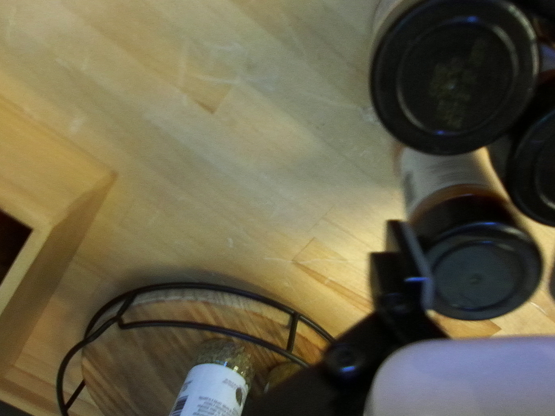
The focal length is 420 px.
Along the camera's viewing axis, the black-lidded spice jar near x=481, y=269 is 13.5cm out.
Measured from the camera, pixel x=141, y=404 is 36.7cm away.
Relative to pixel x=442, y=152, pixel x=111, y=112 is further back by 13.7cm.
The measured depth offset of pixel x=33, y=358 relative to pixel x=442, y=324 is 11.3cm.
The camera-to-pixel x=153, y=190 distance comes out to 28.1cm.
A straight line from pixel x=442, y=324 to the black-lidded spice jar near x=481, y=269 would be 17.7cm long.
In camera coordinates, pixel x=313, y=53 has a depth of 21.7cm.
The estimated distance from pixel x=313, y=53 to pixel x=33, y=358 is 37.6cm.
